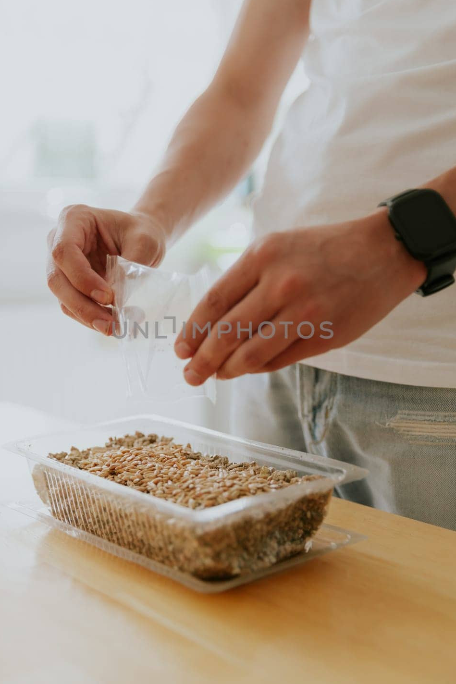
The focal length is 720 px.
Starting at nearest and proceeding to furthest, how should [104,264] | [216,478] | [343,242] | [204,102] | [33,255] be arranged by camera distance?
1. [343,242]
2. [216,478]
3. [104,264]
4. [204,102]
5. [33,255]

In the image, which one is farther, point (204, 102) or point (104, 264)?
point (204, 102)

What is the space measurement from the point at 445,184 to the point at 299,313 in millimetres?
202

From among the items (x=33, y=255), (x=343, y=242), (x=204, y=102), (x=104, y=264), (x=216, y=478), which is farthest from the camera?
(x=33, y=255)

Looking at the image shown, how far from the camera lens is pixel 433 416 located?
0.88m

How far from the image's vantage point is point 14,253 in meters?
2.28

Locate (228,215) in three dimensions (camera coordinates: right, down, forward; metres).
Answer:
(0.00, -0.54, 3.05)

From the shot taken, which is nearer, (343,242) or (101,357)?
(343,242)

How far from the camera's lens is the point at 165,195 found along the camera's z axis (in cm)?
104

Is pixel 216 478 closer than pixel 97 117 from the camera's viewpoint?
Yes

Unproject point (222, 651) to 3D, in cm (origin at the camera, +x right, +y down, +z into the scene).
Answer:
(0, 22, 52)

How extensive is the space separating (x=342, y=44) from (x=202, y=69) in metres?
1.97

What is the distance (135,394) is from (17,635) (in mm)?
325

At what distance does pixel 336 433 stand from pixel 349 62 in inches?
19.9

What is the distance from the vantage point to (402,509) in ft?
3.08

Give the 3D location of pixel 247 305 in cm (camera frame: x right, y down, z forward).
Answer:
(2, -3, 59)

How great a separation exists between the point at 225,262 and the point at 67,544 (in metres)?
2.15

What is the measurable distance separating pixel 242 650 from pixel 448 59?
28.5 inches

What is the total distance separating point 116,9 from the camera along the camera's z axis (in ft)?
8.03

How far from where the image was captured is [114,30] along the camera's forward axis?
2463 mm

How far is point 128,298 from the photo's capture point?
31.1 inches

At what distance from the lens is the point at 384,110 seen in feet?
2.98

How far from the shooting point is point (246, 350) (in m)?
0.60
